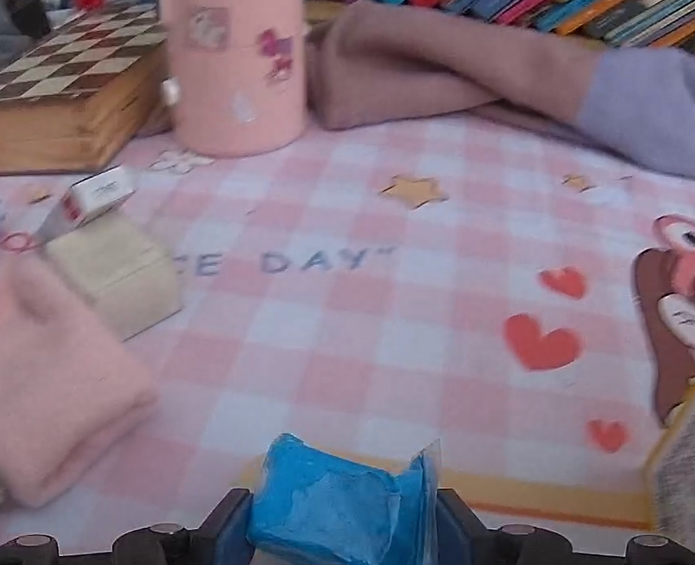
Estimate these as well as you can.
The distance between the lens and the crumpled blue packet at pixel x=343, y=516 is 4.9 inches.
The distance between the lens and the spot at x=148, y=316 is 9.4 inches.
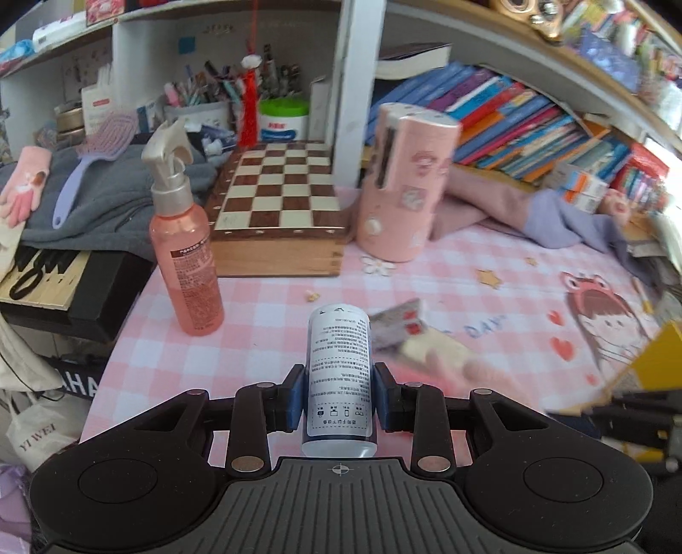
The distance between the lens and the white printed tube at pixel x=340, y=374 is 5.0 inches.
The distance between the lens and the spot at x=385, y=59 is 14.6 inches.
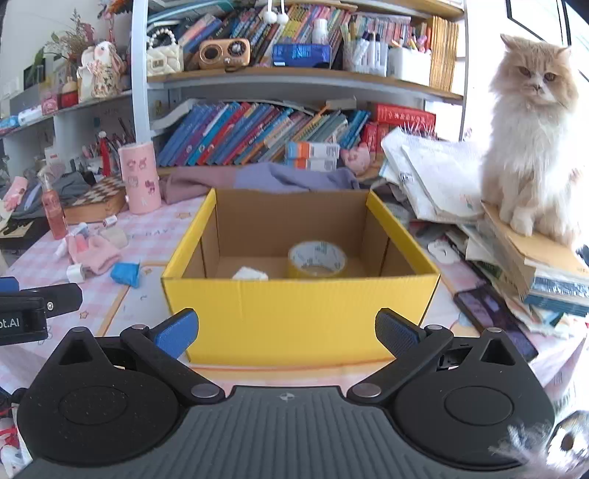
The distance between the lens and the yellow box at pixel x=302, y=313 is 8.9 inches.
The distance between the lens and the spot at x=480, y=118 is 24.1 inches.
